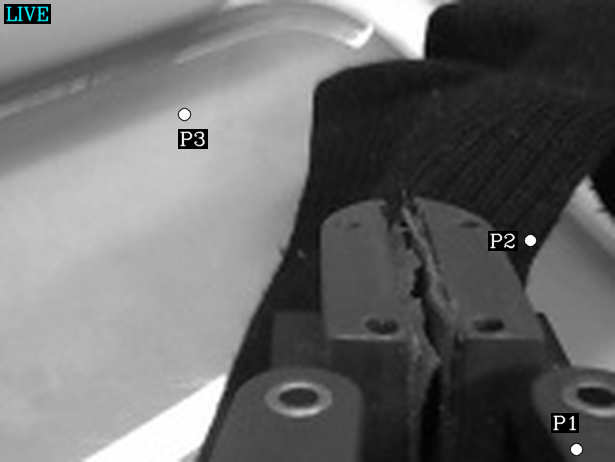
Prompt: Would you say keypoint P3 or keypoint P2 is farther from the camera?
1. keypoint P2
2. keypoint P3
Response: 2

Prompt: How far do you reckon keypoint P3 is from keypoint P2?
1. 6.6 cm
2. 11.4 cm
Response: 2

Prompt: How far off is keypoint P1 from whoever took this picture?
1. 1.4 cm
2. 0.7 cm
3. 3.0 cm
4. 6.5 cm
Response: 4

